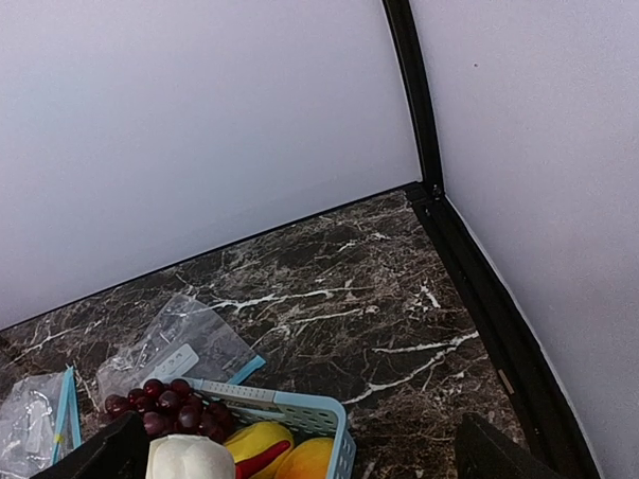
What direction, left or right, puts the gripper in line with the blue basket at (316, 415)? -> Right, no doubt.
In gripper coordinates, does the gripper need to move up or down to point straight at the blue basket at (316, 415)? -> Go down.
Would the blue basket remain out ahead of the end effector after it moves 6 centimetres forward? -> yes
